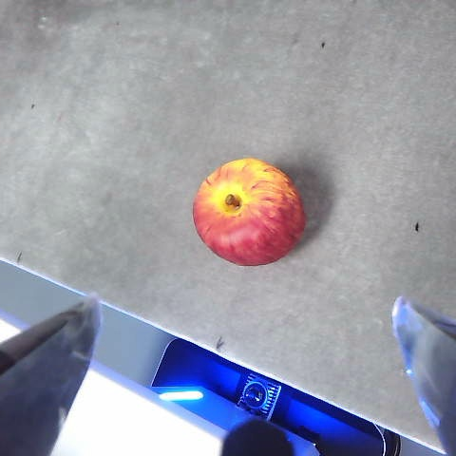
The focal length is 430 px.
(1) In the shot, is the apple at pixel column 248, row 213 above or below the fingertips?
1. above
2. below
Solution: 1
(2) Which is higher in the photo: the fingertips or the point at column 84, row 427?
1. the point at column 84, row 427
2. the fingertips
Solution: 2
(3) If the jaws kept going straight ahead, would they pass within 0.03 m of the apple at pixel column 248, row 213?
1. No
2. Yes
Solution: 2
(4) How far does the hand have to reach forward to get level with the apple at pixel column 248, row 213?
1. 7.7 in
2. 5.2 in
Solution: 2
